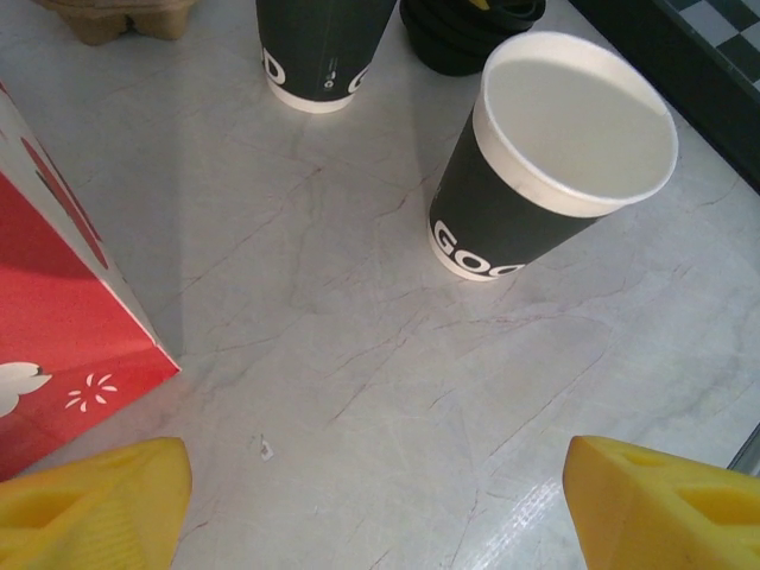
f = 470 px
* **forward fingertip travel left to the cup at <568, 141>:** 6.1 inches
* **pre-approach end effector alignment for the cup at <568, 141>:** 3.5 inches to the right; 1.5 inches up
